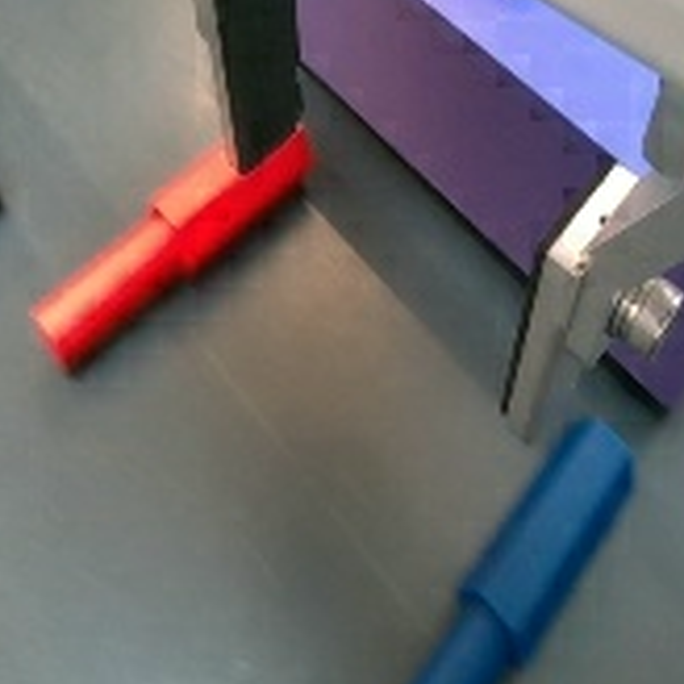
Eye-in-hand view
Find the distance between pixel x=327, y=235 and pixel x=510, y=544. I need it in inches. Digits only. 4.3
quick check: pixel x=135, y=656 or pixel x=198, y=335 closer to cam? pixel x=135, y=656
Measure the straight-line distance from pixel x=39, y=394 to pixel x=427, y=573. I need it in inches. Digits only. 4.9
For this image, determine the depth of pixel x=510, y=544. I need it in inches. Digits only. 6.5
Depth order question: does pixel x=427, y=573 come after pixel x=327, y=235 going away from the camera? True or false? false
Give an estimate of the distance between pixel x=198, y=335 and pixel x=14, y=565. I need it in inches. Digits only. 2.9
